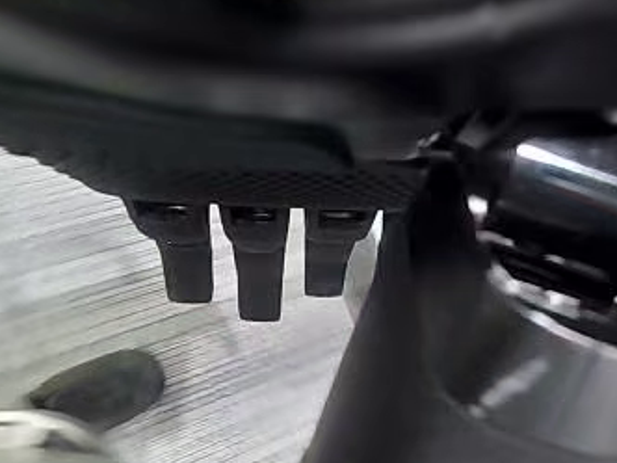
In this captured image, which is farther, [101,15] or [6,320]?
[6,320]

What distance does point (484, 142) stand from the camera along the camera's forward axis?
6.8 centimetres

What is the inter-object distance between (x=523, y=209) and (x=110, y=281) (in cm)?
55.5

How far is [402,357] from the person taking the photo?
0.252 ft

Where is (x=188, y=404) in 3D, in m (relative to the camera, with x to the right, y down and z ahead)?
(-0.125, 0.180, 0.574)

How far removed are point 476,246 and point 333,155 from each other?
2.1 centimetres

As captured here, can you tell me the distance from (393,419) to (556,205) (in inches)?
1.42

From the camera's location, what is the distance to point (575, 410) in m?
0.07

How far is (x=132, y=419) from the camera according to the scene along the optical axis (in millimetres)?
557

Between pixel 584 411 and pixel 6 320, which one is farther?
pixel 6 320

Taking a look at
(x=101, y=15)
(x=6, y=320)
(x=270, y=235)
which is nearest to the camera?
(x=101, y=15)

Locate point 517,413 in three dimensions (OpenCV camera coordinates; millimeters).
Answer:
(26, 23, 68)

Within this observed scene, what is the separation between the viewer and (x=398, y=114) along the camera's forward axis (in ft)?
0.21

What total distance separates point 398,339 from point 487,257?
0.02 metres

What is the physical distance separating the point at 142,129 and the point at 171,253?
7.2cm

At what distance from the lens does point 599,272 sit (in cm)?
7.0

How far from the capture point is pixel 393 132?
66mm

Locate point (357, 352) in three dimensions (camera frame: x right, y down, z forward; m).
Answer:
(0.008, 0.019, 0.087)

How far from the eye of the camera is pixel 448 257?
0.07 metres

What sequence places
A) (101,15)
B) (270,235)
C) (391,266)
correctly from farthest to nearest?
1. (270,235)
2. (391,266)
3. (101,15)

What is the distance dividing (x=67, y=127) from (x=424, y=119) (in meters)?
0.04

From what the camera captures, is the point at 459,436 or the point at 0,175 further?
the point at 0,175

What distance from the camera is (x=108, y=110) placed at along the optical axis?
6.3 centimetres
